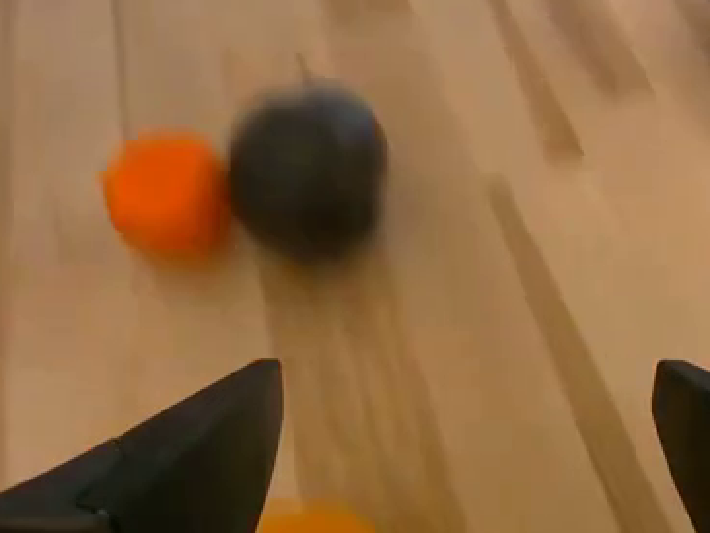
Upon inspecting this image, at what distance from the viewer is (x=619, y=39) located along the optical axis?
0.282 metres

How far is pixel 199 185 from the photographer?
22.1 centimetres

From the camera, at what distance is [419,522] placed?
19.2 cm

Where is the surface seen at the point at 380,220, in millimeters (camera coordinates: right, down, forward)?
(10, -17, 244)

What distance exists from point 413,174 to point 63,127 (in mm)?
147

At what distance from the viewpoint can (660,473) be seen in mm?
192

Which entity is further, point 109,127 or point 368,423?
point 109,127

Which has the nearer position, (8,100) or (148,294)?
(148,294)

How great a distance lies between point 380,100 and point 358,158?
0.271ft

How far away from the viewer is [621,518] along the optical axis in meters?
0.187

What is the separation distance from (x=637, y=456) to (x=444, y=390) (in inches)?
2.62

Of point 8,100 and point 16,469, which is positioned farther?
point 8,100

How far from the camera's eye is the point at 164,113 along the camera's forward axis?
27.6 cm

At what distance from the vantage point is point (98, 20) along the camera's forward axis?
30.5 centimetres

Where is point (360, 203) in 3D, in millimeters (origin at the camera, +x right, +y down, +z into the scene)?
(2, -20, 200)

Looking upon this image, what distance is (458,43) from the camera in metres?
0.286

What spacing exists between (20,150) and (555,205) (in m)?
0.217

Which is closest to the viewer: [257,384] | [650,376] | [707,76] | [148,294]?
[257,384]

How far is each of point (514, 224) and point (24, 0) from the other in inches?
9.96

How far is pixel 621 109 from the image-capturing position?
26.2 cm

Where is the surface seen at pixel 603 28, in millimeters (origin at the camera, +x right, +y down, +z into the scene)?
(117, -112, 286)

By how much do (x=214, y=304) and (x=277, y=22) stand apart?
0.143 metres

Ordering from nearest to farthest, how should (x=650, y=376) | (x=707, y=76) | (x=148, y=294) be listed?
(x=650, y=376) < (x=148, y=294) < (x=707, y=76)
